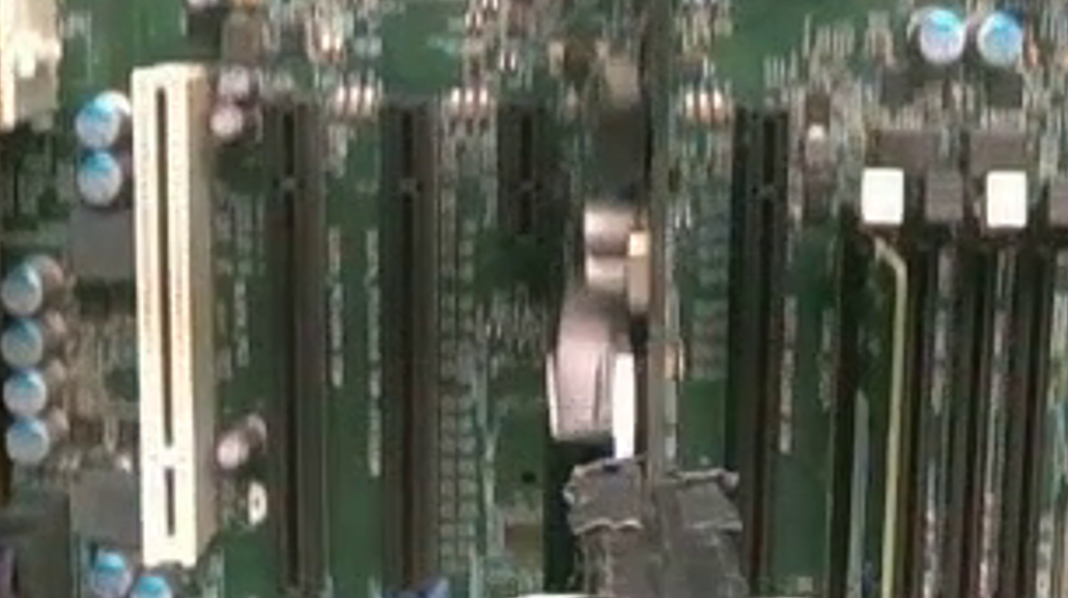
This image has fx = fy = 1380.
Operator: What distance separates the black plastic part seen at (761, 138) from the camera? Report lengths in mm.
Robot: 235
